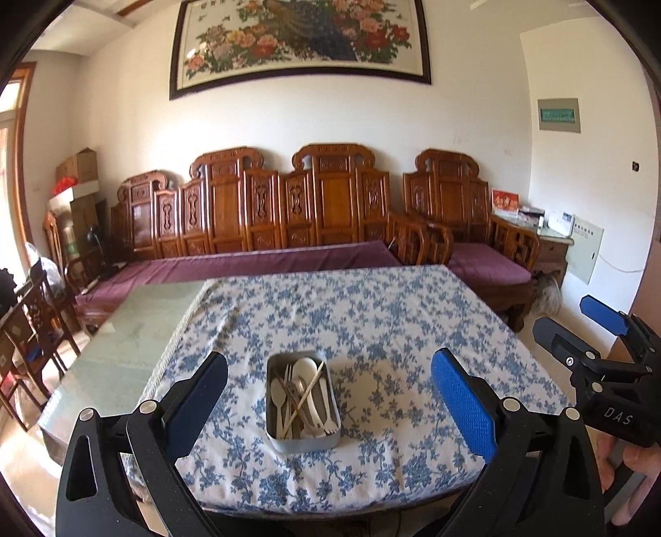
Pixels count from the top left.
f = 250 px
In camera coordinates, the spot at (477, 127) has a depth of 5 ft.
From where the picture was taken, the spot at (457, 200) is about 5 ft away.
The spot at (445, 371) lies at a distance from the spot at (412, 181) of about 5 ft.
